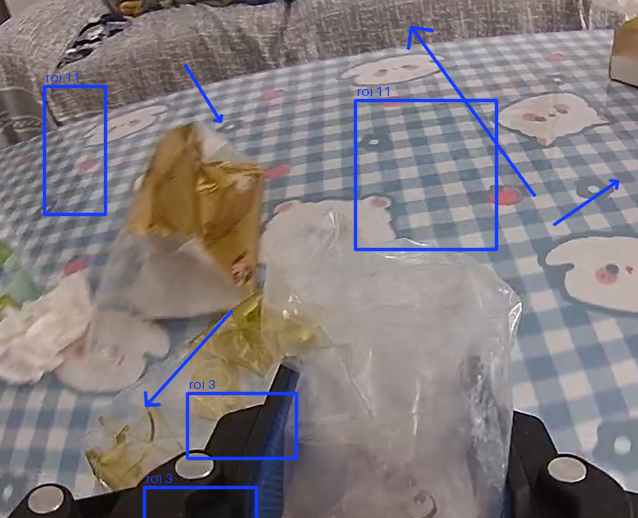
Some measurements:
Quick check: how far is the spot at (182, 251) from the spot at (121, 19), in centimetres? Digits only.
136.9
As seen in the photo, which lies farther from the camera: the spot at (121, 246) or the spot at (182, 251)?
spot at (121, 246)
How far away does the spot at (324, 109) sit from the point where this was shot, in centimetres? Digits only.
49.5
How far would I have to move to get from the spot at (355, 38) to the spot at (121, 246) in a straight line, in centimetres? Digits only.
81.5
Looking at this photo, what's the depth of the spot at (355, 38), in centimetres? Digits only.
102.0
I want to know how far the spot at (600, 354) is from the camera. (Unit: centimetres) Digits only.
23.4
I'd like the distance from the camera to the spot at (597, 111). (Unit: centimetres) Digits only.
40.4
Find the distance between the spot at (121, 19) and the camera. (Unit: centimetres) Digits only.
132.1
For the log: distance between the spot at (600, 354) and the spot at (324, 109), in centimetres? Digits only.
36.1
